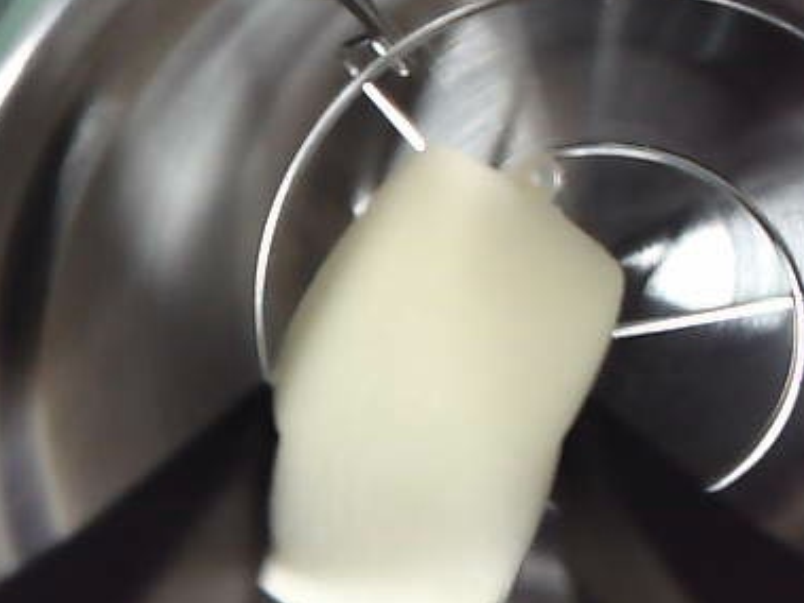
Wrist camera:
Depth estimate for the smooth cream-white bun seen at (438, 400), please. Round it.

10 cm

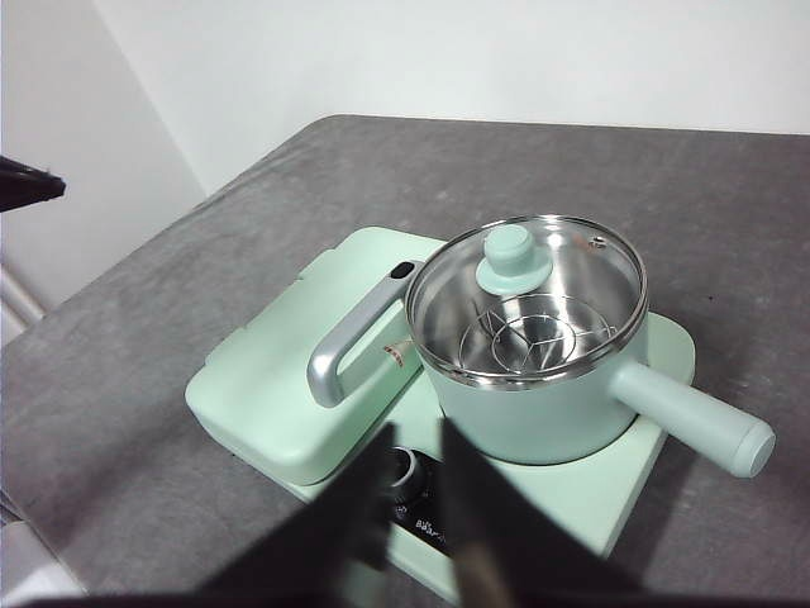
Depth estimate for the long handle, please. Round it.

31 cm

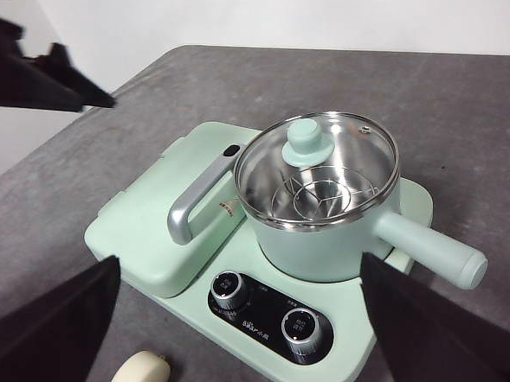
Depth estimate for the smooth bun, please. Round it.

38 cm

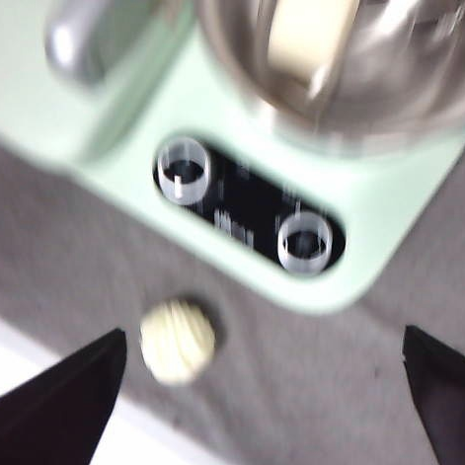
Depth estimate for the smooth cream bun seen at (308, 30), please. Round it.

21 cm

